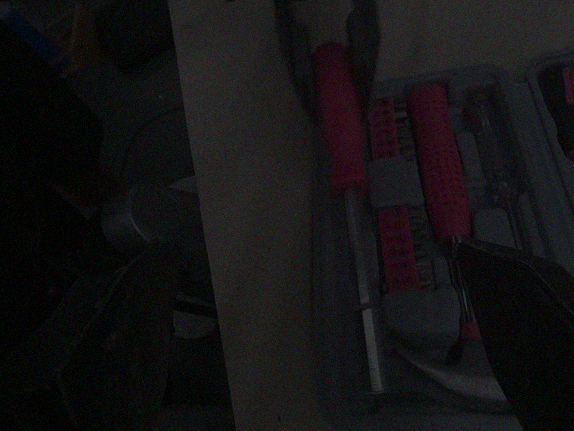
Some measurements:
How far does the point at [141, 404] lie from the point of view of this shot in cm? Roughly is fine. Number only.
7
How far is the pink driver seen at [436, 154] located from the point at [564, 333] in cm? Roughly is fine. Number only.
17
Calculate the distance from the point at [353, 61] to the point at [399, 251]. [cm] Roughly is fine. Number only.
10
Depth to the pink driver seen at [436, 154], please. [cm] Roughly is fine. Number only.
22
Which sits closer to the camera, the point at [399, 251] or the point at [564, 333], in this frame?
point at [564, 333]
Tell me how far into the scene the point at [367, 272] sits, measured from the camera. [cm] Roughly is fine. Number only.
21
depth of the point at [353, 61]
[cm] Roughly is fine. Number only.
20
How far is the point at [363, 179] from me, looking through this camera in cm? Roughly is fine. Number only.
20
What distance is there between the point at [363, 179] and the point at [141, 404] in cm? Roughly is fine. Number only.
15
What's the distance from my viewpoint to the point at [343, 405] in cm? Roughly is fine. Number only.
18
